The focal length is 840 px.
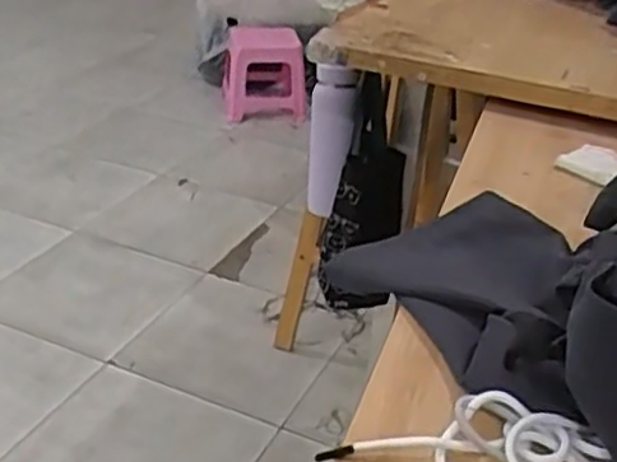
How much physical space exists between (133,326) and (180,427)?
1.072ft

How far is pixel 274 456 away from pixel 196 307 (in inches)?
20.23

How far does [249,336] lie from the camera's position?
1.874 metres

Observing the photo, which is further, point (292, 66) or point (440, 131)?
point (292, 66)

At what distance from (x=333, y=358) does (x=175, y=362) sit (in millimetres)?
349

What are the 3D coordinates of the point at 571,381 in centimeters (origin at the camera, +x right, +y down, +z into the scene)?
(16.1, 9.2, 51.7)

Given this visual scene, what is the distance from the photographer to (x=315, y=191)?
1.345 m

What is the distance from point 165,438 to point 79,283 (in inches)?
19.19

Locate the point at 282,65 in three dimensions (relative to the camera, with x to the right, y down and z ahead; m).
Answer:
(-0.092, -0.579, 2.918)

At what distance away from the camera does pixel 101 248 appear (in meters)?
2.057

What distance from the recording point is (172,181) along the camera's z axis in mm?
2529

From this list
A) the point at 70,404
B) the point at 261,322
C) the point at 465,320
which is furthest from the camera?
the point at 261,322

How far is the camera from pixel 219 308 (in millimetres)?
1955

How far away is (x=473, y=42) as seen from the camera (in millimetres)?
1148

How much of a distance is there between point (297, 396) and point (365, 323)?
0.938 feet

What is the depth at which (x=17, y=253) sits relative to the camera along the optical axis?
6.890ft

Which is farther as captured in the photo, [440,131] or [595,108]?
[440,131]

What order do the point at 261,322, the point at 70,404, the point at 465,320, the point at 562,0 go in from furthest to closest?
1. the point at 261,322
2. the point at 70,404
3. the point at 562,0
4. the point at 465,320

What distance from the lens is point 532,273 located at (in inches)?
25.32

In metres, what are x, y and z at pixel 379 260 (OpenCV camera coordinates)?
(0.058, 0.024, 0.686)

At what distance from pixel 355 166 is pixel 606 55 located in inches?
15.69

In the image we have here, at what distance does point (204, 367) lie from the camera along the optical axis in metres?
1.736
